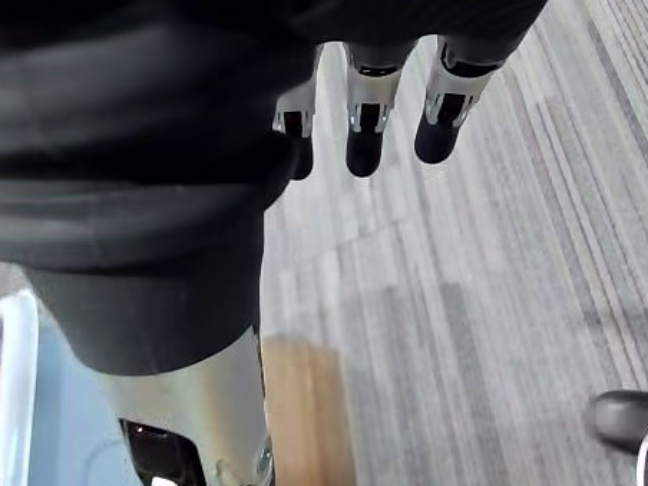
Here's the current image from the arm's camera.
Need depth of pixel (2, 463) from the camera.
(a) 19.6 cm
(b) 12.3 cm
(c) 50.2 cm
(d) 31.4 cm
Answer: d
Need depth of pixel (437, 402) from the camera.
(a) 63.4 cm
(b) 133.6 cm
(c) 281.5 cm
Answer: a
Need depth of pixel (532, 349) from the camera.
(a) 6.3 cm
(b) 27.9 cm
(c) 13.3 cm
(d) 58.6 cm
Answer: d
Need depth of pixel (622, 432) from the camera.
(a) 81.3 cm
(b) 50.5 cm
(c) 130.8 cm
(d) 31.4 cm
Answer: b
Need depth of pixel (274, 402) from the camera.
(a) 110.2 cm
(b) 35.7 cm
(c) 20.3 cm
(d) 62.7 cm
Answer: d
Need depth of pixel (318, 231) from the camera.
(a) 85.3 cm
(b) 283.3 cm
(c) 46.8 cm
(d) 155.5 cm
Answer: a
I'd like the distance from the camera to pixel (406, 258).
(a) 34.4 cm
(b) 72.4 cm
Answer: b
